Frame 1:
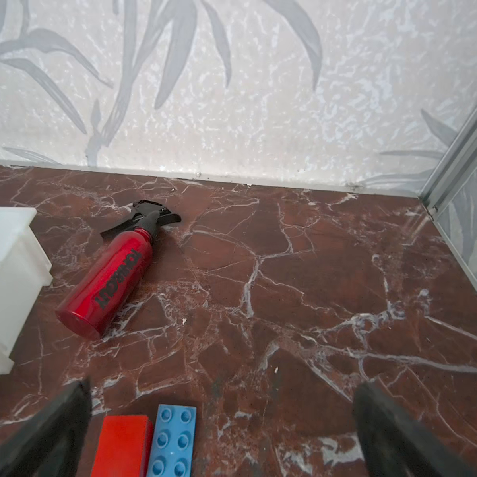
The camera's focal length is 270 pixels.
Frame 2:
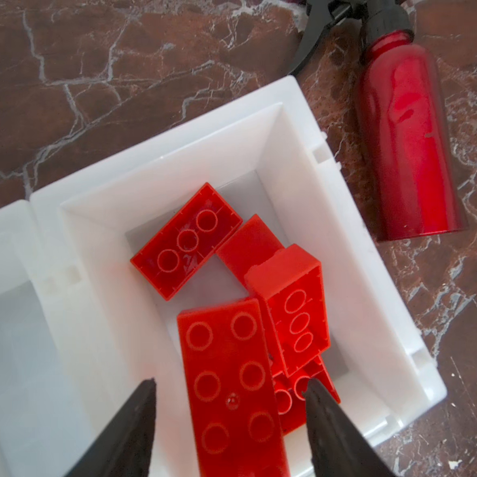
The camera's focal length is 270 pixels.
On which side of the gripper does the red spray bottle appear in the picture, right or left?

right

